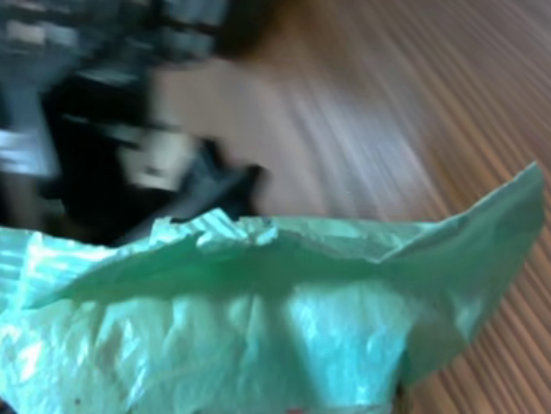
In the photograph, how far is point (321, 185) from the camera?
0.339 metres

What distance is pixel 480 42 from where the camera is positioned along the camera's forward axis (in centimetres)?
23.4

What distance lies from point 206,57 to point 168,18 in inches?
2.98

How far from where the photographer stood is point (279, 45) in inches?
14.04

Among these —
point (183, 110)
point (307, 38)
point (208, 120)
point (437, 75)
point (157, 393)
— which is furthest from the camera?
point (183, 110)

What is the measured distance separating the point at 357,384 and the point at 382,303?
14mm

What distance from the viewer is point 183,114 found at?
499 millimetres

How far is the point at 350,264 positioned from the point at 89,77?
0.212 metres

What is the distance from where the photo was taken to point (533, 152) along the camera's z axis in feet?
0.723

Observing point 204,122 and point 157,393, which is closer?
point 157,393

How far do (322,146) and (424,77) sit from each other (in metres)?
0.092

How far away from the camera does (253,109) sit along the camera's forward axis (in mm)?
394

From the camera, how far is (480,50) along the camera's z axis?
9.24 inches

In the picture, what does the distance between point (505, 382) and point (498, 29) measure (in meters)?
0.182

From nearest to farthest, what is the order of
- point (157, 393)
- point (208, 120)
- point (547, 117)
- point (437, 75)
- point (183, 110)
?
point (157, 393)
point (547, 117)
point (437, 75)
point (208, 120)
point (183, 110)

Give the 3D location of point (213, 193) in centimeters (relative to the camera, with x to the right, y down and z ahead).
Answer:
(-2.4, -0.5, 17.3)

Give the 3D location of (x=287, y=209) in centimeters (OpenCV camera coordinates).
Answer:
(1.0, 0.2, 37.3)

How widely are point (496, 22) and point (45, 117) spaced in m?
0.226

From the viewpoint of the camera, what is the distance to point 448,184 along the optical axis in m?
0.257

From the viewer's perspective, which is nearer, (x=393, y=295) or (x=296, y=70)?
(x=393, y=295)

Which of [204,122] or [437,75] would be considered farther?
[204,122]

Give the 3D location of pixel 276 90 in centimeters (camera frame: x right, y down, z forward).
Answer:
(0.1, -9.3, 36.5)

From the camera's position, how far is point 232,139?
427 millimetres
